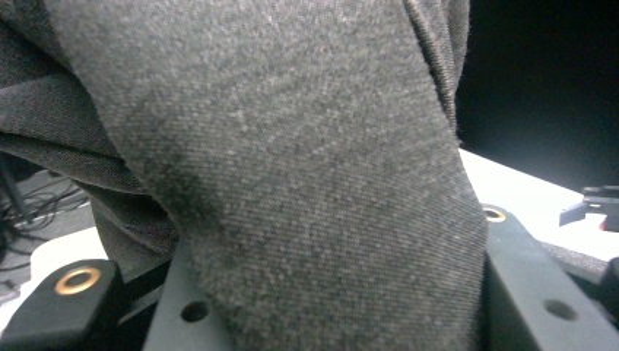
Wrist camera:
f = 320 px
Question: So how far away from us is the cloth at pixel (292, 182) in this picture, in m?
Answer: 0.055 m.

Question: Give me the range from the camera to point (462, 237). Report lengths in m.
Answer: 0.064 m.

Question: Which one is deeper in the image, point (612, 208) or point (498, 265)?
Answer: Point (612, 208).

Question: Any idea how far the cloth at pixel (292, 182) is from point (462, 237), in m?
Answer: 0.037 m.

Question: From the camera, how far is point (453, 246), in m?
Answer: 0.063 m.

Question: What's the 3D distance point (498, 265) to point (612, 208), in m?
Answer: 0.476 m.

Question: What's the camera's distance to point (310, 53), in m?
Answer: 0.058 m.

